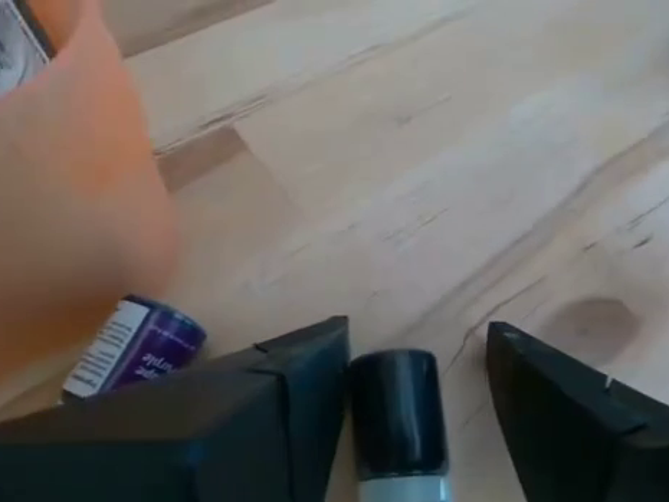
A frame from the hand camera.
Current distance from fingertips to the dark-capped bottle?
Answer: Approximately 0.028 m.
